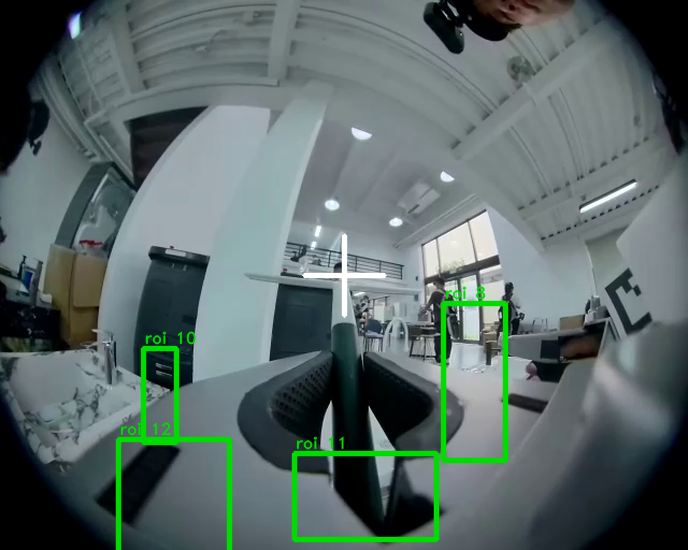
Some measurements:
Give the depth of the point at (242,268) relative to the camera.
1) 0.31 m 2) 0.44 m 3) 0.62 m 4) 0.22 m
2
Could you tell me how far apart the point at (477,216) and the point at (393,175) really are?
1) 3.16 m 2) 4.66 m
1
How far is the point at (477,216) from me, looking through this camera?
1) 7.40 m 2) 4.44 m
2
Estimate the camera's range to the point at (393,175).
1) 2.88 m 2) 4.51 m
2
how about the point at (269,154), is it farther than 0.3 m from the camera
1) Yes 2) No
1
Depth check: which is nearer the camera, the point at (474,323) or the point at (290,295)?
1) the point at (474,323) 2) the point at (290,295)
2
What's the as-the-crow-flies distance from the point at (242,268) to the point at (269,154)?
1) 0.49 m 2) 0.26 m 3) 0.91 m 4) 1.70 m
1
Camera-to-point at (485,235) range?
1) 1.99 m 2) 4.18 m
2
